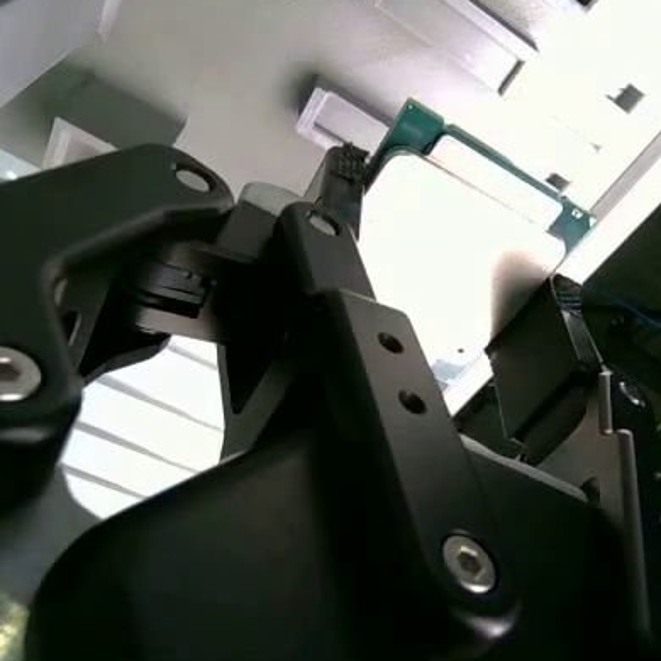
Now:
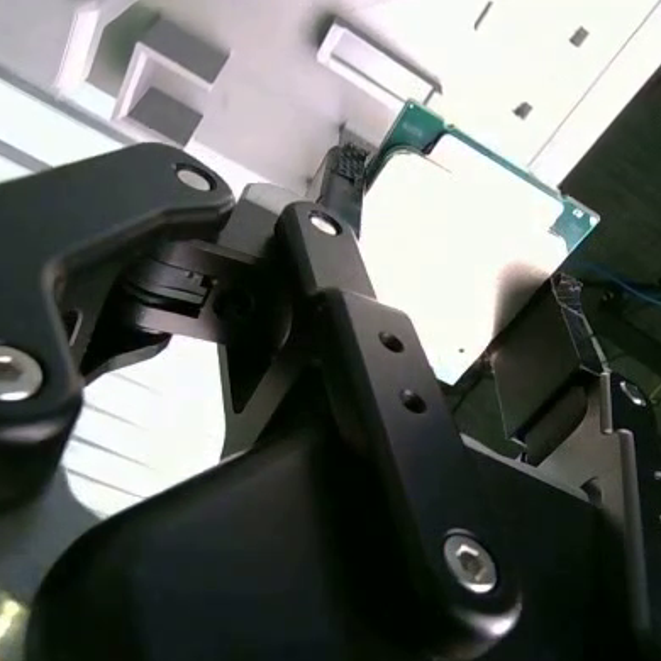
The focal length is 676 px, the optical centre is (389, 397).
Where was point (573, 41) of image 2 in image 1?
[617, 101]
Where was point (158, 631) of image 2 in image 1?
on the gripper
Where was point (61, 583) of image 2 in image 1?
on the gripper
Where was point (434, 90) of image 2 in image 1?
hidden
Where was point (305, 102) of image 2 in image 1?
[284, 177]
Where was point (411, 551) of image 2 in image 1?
on the gripper
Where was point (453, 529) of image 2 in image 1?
on the gripper
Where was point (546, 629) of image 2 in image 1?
on the gripper
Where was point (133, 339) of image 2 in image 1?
on the gripper
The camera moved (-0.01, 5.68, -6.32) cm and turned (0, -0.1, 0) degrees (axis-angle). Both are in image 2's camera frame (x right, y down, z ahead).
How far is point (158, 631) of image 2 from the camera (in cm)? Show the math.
Same point in image 1: it moves with the camera, so can't triangulate
Depth ≈ 5.7 cm
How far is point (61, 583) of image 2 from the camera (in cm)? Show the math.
Same point in image 1: it moves with the camera, so can't triangulate
Depth ≈ 5.8 cm
